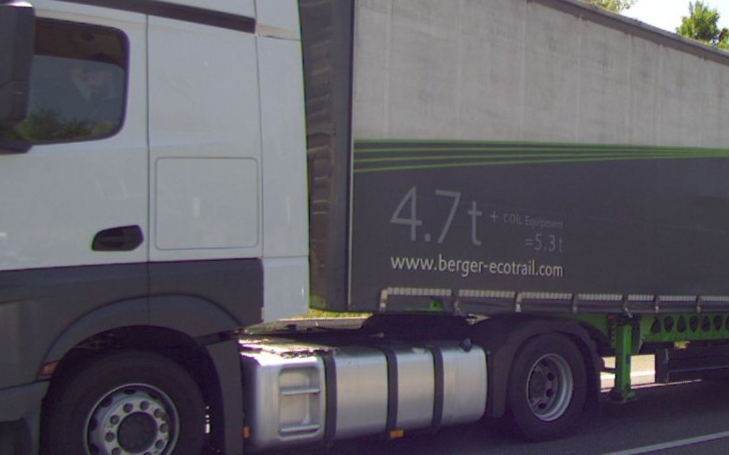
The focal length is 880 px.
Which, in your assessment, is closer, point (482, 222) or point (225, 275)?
point (225, 275)

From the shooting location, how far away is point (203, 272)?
19.7ft

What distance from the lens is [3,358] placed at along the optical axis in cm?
540

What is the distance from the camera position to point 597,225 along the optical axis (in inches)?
316

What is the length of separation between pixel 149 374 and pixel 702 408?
20.4ft

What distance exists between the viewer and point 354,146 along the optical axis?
6.81 m

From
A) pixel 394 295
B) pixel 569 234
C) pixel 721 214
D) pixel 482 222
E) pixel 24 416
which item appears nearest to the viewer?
pixel 24 416

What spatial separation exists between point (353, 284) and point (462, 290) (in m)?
0.96

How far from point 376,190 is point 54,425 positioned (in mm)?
2663

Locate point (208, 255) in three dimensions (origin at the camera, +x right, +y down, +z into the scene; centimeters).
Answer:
(-102, 18, 609)

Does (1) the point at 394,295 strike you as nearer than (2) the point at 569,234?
Yes

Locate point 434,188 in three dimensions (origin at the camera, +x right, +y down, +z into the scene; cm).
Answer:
(57, -30, 699)

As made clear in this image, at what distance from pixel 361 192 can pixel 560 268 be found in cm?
214

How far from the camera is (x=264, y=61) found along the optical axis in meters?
6.36

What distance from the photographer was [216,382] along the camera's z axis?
22.0 feet

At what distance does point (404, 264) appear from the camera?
22.4 ft

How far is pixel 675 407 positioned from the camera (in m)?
9.42

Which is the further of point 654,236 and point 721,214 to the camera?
point 721,214

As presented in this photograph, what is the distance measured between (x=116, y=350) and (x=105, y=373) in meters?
0.66

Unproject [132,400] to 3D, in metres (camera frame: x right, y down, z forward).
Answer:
(-1.43, 1.06, 5.73)

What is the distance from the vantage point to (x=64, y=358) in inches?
218

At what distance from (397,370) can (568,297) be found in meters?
1.94

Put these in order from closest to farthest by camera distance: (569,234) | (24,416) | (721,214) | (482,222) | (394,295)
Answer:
(24,416) → (394,295) → (482,222) → (569,234) → (721,214)
